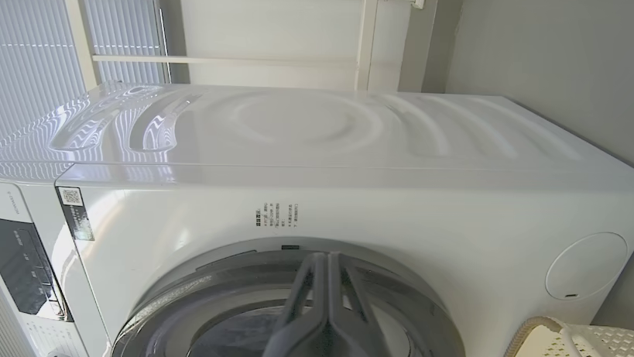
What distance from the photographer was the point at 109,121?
518 mm

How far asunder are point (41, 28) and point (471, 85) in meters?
1.167

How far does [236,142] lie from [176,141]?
0.074 m

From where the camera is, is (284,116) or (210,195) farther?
(284,116)

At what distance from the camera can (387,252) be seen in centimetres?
41.5

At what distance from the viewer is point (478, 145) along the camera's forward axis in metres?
0.486

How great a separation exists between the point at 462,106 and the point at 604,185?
277mm

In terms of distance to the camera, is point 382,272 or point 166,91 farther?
point 166,91

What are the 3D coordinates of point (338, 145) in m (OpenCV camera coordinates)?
(0.028, -0.038, 0.465)

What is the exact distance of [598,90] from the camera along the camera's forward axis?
21.64 inches

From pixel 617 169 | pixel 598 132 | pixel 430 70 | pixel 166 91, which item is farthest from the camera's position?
pixel 430 70

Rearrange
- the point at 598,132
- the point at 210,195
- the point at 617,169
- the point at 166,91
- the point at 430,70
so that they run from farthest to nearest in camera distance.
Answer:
the point at 430,70 → the point at 166,91 → the point at 598,132 → the point at 617,169 → the point at 210,195

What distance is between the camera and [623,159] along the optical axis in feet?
1.626

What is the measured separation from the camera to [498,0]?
0.832 metres

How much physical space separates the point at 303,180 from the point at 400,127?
8.11 inches

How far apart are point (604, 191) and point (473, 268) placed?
0.518 ft

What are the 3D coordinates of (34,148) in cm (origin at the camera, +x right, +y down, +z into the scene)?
(-32.3, -3.5, 43.0)

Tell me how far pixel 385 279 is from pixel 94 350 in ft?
1.265

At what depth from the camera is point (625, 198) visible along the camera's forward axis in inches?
15.71

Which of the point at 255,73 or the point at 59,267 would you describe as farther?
the point at 255,73

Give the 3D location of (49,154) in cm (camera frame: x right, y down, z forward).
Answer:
(-29.6, -2.6, 41.8)

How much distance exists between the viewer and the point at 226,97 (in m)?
0.624

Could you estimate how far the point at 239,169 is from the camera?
0.405m
